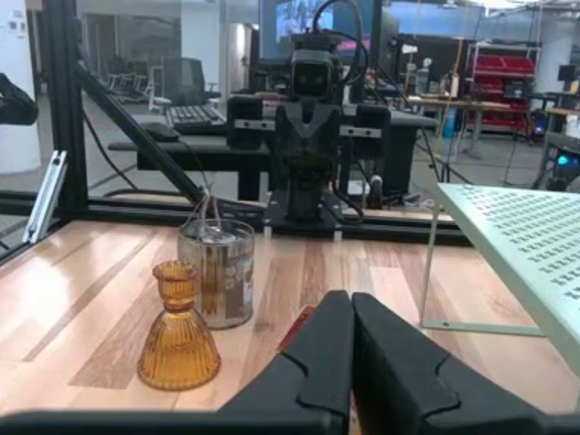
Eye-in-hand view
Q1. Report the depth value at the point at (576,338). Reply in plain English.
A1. Seen from the camera, the point at (576,338) lies at a depth of 19.5 centimetres.

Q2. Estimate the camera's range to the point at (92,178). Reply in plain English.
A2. In this image, the depth of the point at (92,178) is roughly 83.2 centimetres.

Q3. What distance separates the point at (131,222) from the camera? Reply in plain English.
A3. Judging by eye, the point at (131,222) is 77.7 centimetres from the camera.

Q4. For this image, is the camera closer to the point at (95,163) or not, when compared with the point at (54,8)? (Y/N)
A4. N

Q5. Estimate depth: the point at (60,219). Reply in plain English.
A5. The point at (60,219) sits 75.7 centimetres from the camera.

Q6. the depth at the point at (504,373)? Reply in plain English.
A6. Relative to the camera, the point at (504,373) sits at a depth of 43.3 centimetres.

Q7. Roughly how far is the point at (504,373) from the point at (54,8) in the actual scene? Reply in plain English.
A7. The 3D distance between the point at (504,373) and the point at (54,8) comes to 71.5 centimetres.

